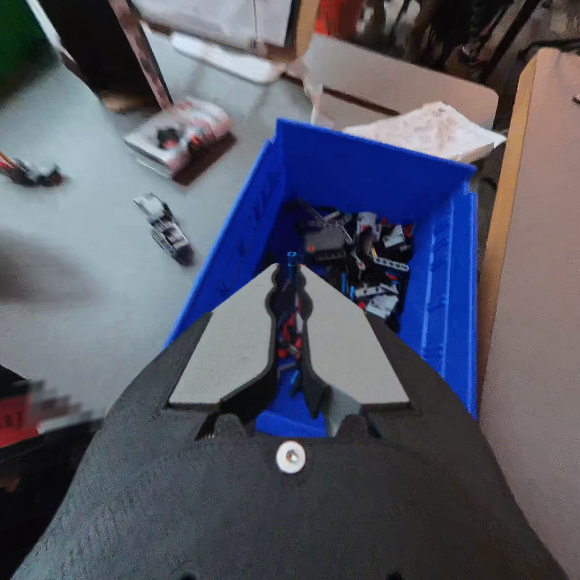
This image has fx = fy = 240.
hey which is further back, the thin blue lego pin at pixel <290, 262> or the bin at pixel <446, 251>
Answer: The bin is the farther one.
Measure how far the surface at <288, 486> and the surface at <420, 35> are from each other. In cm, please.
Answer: It comes to 243.4 cm.
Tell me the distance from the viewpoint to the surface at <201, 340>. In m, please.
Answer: About 0.083 m.
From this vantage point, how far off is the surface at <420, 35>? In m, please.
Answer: 1.580 m or so.
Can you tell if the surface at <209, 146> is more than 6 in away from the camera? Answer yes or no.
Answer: yes
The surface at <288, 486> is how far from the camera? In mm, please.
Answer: Looks like 46 mm.
